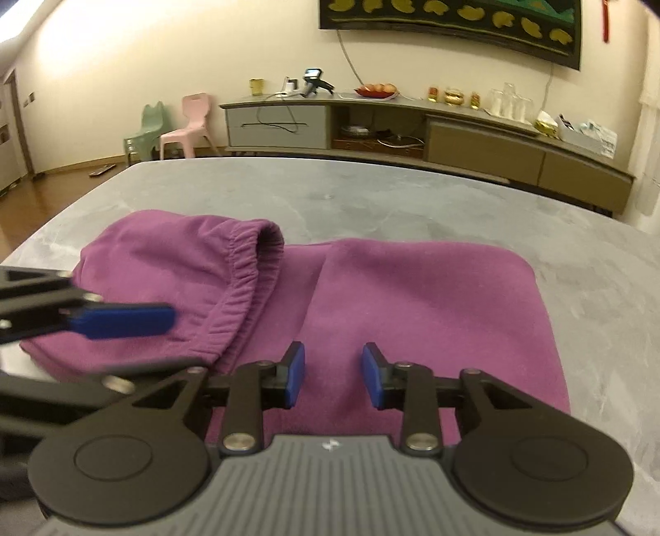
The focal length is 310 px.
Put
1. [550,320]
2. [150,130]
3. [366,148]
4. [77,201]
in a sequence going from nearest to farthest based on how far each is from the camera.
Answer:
[550,320] < [77,201] < [366,148] < [150,130]

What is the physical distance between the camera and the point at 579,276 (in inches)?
9.22

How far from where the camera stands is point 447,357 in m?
0.15

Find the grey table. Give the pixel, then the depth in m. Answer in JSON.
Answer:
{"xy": [371, 206], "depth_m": 0.326}

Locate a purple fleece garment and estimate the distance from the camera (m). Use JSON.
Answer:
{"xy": [412, 297], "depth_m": 0.170}

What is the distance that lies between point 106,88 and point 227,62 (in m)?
1.52

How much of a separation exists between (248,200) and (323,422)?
0.947 ft

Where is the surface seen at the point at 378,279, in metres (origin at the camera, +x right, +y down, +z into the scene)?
(0.027, -0.003, 0.177)

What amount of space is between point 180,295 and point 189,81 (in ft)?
7.87

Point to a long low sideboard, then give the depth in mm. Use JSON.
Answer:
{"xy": [433, 136], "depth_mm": 1269}

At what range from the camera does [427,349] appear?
0.494 ft

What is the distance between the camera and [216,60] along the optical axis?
63.38 inches

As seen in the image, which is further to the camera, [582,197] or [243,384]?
[582,197]

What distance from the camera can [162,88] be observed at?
1826 millimetres

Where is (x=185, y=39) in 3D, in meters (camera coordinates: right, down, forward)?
(-1.074, -1.800, 1.514)

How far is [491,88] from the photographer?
129.1cm

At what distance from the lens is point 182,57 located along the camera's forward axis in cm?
162.4

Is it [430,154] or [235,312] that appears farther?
[430,154]

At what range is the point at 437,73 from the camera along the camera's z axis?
1347 mm

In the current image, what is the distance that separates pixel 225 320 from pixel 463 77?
1.83 metres
